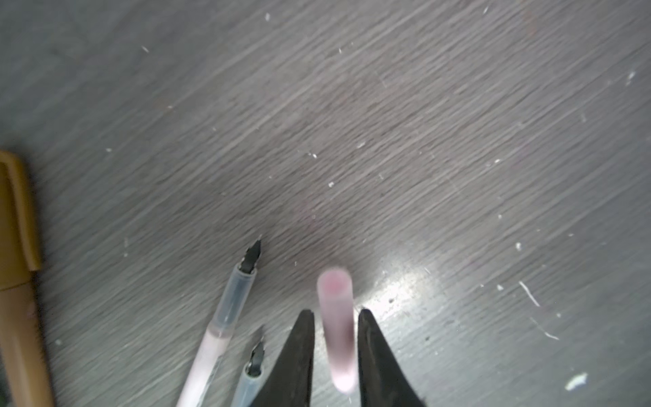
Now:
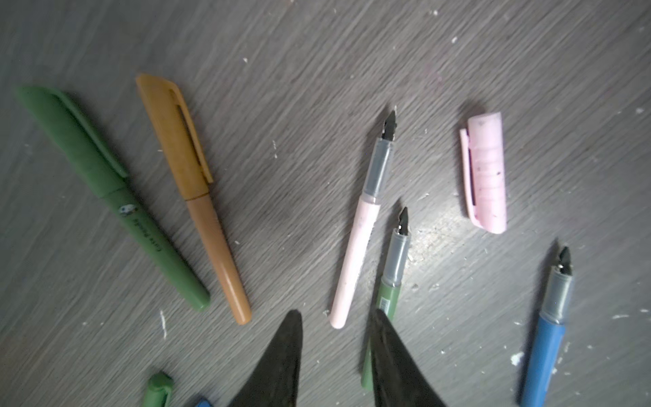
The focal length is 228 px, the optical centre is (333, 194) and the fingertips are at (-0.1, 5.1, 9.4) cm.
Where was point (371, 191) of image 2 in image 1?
[220, 322]
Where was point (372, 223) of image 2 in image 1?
[216, 357]
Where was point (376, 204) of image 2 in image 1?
[223, 337]
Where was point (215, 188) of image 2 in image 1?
[42, 275]
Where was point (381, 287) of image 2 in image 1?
out of view
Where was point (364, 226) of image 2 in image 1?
[206, 359]
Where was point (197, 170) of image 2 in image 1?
[15, 256]
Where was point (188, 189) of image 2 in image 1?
out of view
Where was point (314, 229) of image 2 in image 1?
[158, 344]
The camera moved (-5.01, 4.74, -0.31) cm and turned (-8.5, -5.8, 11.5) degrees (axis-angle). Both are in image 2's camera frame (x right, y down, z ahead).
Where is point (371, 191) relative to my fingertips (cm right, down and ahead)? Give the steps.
In image 1: (220, 322)
Lens distortion: small
With the camera's turn undone = (220, 322) rotated by (8.5, 5.8, -11.5) degrees = (275, 292)
Disparity in y = 292 - 191 = 101 px
Pixels from centre = 292 - 194 = 98 px
Depth = (focal length * move down - pixels from centre * move ahead) / disparity = (228 * 4.74 - 98 * (-0.31)) / 101 = (1080.72 - (-30.38)) / 101 = 1111.1 / 101 = 11.0 cm
Right of the camera = (x - centre x) * depth / focal length = (371 - 333) * 11.0 / 228 = 1.8 cm
Down from the camera = (y - centre y) * depth / focal length = (191 - 194) * 11.0 / 228 = -0.1 cm
Offset = (right, down, depth) - fingertips = (1.8, -0.1, 11.0) - (-0.1, 5.1, 9.4) = (1.9, -5.2, 1.6) cm
If I closed now, would that point be between the fingertips? no
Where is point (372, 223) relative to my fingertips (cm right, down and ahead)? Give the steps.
In image 1: (216, 357)
Lens distortion: small
With the camera's turn undone = (216, 357) rotated by (8.5, 5.8, -11.5) degrees = (279, 321)
Disparity in y = 321 - 223 = 98 px
Pixels from centre = 321 - 194 = 127 px
Depth = (focal length * move down - pixels from centre * move ahead) / disparity = (228 * 4.74 - 127 * (-0.31)) / 98 = (1080.72 - (-39.37)) / 98 = 1120.09 / 98 = 11.4 cm
Right of the camera ≈ 2.0 cm
Down from the camera ≈ 1.3 cm
Offset = (right, down, depth) - fingertips = (2.0, 1.3, 11.4) - (-0.1, 5.1, 9.4) = (2.1, -3.8, 2.0) cm
If I closed now, would that point be between the fingertips? no
